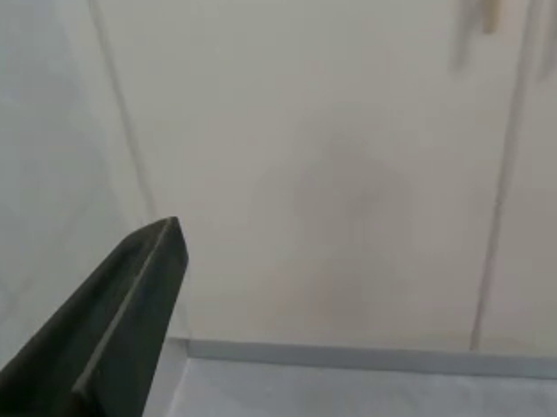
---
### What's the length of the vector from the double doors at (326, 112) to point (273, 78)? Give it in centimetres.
It comes to 6.1 centimeters.

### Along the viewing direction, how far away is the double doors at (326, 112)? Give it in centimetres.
It's 58.9 centimeters away.

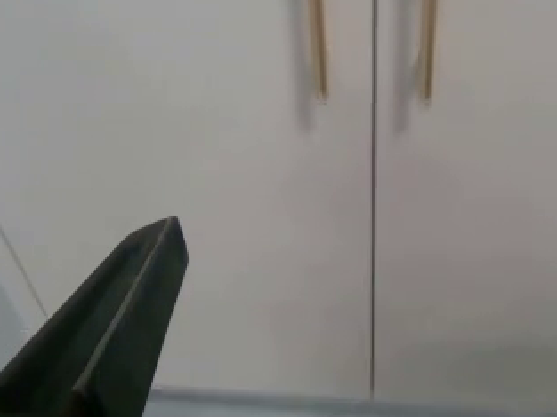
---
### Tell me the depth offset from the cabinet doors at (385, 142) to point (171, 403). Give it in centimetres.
It's 38.1 centimeters farther away.

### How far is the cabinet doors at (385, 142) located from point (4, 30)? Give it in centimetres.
About 32.3 centimeters apart.

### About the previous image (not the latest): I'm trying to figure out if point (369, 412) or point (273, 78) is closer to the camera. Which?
Point (273, 78) is nearer the lens.

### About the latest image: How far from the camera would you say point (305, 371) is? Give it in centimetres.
Roughly 70.8 centimeters from the viewpoint.

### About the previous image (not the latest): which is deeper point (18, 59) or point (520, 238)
Point (520, 238) sits farther back.

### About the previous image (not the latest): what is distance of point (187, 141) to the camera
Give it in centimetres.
The camera is 63.8 centimeters from point (187, 141).

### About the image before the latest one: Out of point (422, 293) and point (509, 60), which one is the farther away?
I'd go with point (422, 293).

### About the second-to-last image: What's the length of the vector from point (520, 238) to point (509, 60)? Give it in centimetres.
My estimate is 21.2 centimeters.

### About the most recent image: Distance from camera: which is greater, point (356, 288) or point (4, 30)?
My answer is point (356, 288).

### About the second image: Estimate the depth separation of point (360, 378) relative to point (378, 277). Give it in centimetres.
Looks like 10.5 centimeters.

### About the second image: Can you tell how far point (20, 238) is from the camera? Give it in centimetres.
65.4 centimeters.

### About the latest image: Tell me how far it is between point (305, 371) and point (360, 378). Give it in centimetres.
approx 6.9 centimeters

